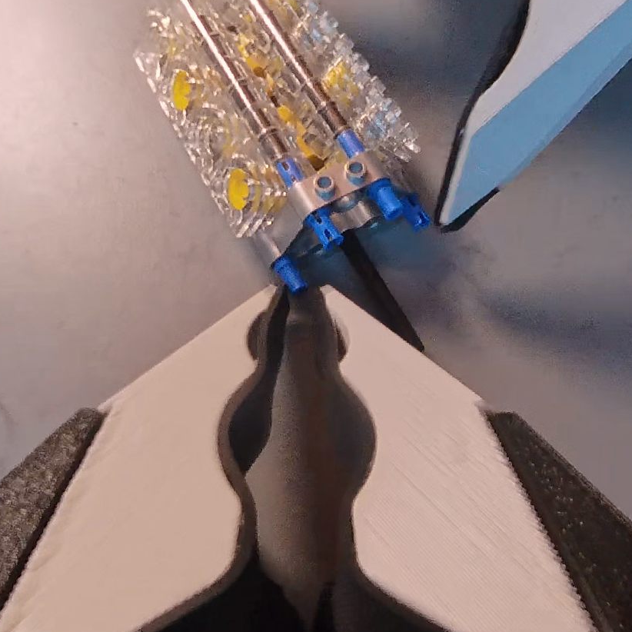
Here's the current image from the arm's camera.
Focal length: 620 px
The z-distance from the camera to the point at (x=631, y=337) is 0.16 metres.
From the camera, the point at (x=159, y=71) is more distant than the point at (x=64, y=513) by 0.09 metres.
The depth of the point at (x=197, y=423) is 0.09 metres.
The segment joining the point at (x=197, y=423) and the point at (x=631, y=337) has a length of 0.12 metres.
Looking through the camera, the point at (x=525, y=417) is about 0.15 metres away.
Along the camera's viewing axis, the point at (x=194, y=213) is 0.17 metres out.
